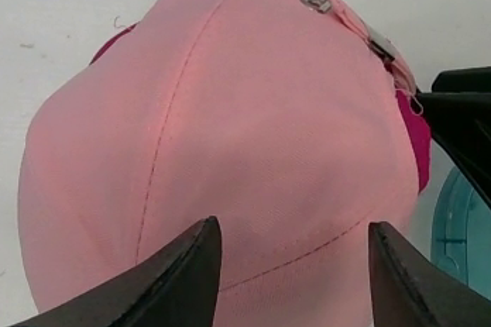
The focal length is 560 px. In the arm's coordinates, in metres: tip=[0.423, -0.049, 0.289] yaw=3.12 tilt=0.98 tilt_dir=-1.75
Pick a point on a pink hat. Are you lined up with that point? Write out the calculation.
Pink hat: pixel (244, 106)
Going straight down, the gripper lands at: (283, 226)
Gap right in the image: about -0.013 m
Gap up in the image: about 0.037 m
Image right, in the arm's axes = (cos(yaw), sin(yaw)) = (cos(3.12), sin(3.12)) = (-1.000, 0.022)
Image up, in the arm's axes = (-sin(yaw), cos(yaw)) = (-0.022, -1.000)
Move = gap right * image right + gap up * image up = -0.013 * (-1.000, 0.022) + 0.037 * (-0.022, -1.000) = (0.012, -0.037) m
New position = tip + move = (0.423, -0.049) + (0.012, -0.037) = (0.435, -0.086) m
Length of the move = sqrt(0.012^2 + (-0.037)^2) = 0.039 m
Lined up (within 0.02 m)? 0.039 >= 0.02, so no
